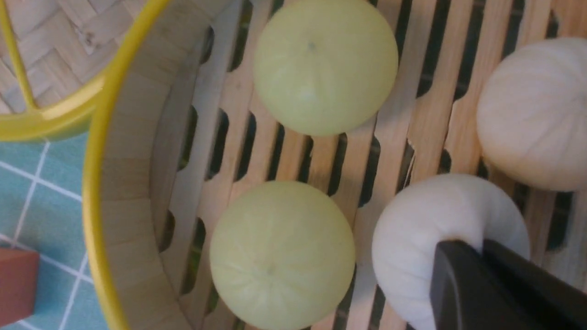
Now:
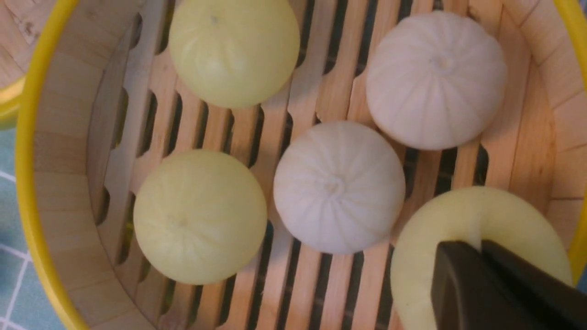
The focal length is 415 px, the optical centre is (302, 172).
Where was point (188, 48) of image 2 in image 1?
[277, 72]
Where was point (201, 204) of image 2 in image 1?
[290, 249]
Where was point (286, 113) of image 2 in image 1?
[372, 138]
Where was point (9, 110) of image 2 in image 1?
[65, 122]
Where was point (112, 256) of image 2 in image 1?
[177, 287]
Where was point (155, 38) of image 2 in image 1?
[229, 53]
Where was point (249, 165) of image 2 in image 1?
[329, 193]
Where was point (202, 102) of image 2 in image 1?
[278, 124]
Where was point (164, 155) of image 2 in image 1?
[235, 178]
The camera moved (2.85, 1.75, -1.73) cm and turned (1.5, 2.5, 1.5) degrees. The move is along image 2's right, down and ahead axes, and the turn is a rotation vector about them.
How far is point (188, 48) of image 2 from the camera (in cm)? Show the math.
Match in image 1: (277, 72)
Lens distortion: small
Corrected for the turn = (277, 72) rotated by (-1.5, -2.5, -1.5) degrees = (257, 84)
Shift in x = 257 - 188 = 69 px
Pixels from centre = 257 - 302 = -45 px
Depth = (focal length · move right - pixels from centre · move ahead) / shift = (415 · 2.85 - (-45) · (-1.73)) / 69 = (1182.75 - 77.85) / 69 = 1104.9 / 69 = 16.0 cm
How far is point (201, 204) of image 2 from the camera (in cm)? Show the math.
Match in image 1: (290, 249)
Lens distortion: small
Corrected for the turn = (290, 249) rotated by (-1.5, -2.5, -1.5) degrees = (274, 261)
Shift in x = 274 - 201 = 73 px
Pixels from centre = 274 - 302 = -28 px
Depth = (focal length · move right - pixels from centre · move ahead) / shift = (415 · 2.85 - (-28) · (-1.73)) / 73 = (1182.75 - 48.44) / 73 = 1134.31 / 73 = 15.5 cm
